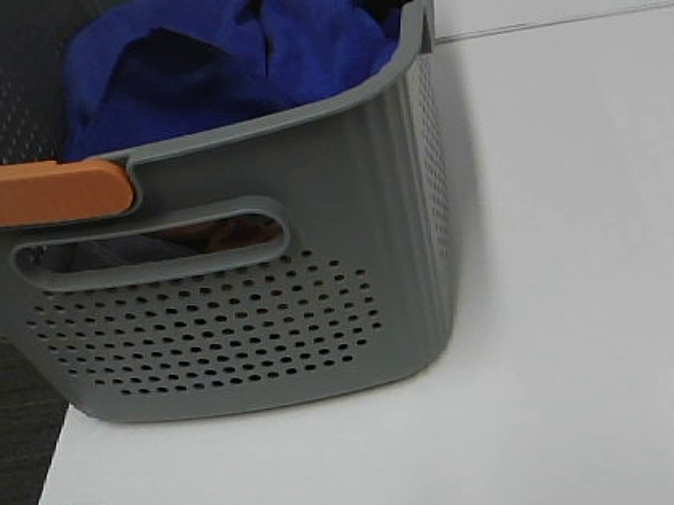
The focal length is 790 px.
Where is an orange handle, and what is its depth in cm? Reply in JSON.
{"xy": [26, 193], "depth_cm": 31.1}
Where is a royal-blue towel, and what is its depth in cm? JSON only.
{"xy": [227, 65], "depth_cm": 48.4}
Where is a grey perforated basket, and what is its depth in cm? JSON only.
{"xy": [245, 324], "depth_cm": 39.4}
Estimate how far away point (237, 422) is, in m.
0.461
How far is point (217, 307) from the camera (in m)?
0.382
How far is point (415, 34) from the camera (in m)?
0.336
